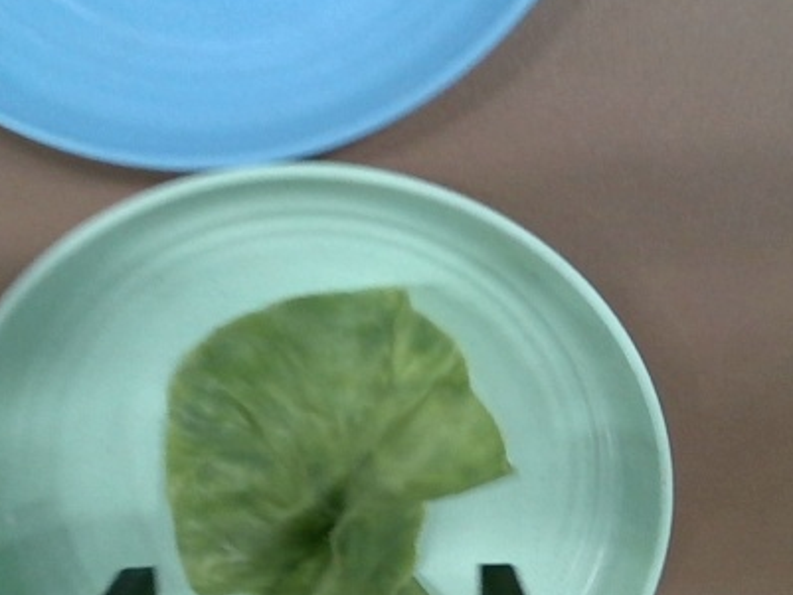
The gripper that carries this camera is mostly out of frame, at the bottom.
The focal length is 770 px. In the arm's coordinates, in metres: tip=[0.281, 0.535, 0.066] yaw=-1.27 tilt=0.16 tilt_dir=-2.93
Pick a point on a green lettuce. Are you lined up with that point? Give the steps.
Green lettuce: pixel (329, 414)
Going straight down, the gripper lands at: (331, 484)
Error right in the image ≈ 0.000 m
Error up in the image ≈ 0.020 m
Image right, in the arm's axes = (cos(yaw), sin(yaw)) = (cos(-1.27), sin(-1.27)) = (0.296, -0.955)
Image up, in the arm's axes = (-sin(yaw), cos(yaw)) = (0.955, 0.296)
Move = error right * image right + error up * image up = 0.000 * (0.296, -0.955) + 0.020 * (0.955, 0.296) = (0.019, 0.006) m
Goal = tip + move = (0.281, 0.535) + (0.019, 0.006) = (0.300, 0.541) m
Length of the move = sqrt(0.019^2 + 0.006^2) = 0.01992 m
Lined up (within 0.02 m)? 0.01992 < 0.02, so yes
